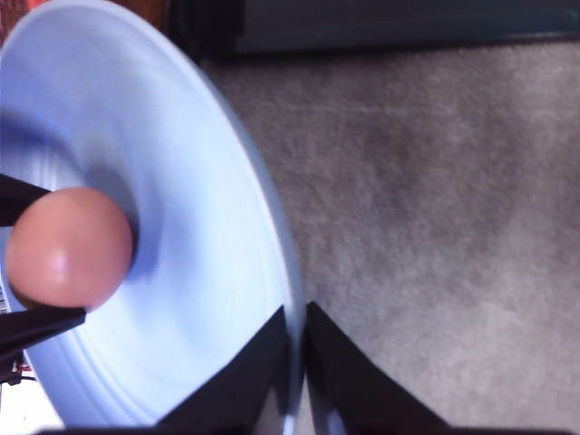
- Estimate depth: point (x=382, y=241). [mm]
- Close to 194 mm.
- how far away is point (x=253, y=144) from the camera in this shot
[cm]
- Close to 9.7 cm.
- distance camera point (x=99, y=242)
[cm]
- Around 16.3 cm.
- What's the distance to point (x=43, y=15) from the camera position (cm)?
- I'd say 13.5 cm.
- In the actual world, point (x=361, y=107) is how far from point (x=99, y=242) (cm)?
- Close to 13.2 cm.
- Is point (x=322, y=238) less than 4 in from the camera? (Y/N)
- N
